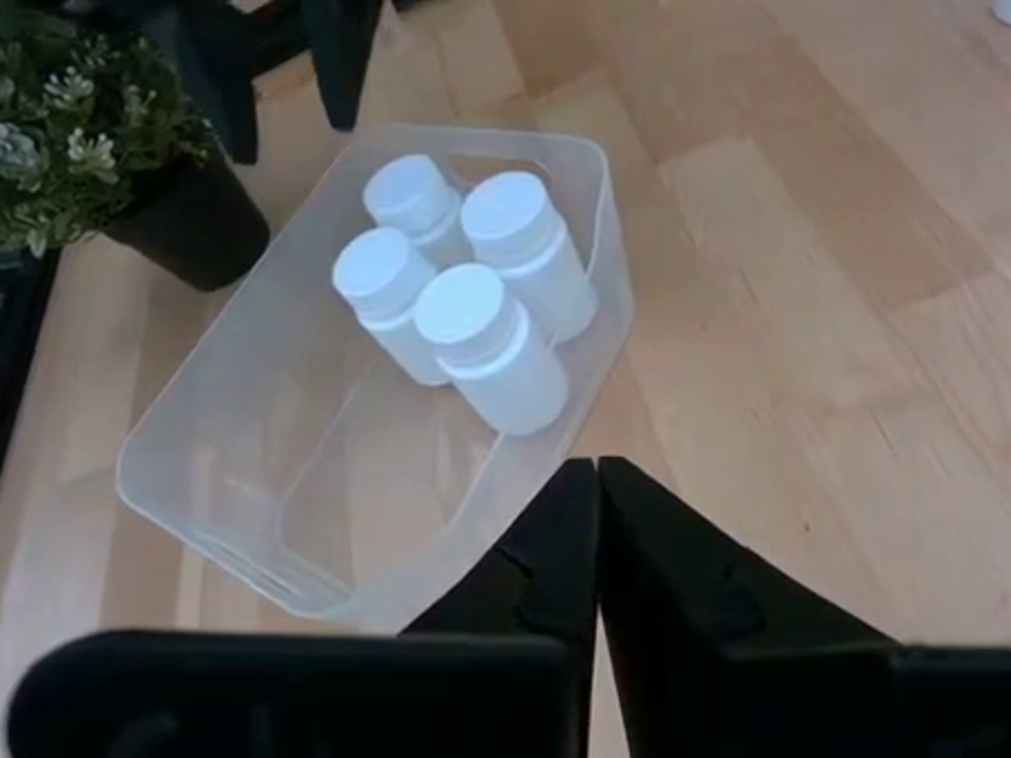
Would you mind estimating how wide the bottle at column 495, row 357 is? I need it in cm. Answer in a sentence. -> That'd be about 3.6 centimetres.
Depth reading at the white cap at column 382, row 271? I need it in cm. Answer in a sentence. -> I'd estimate 28.8 centimetres.
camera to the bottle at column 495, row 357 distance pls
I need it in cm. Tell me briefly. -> Depth: 26.5 centimetres.
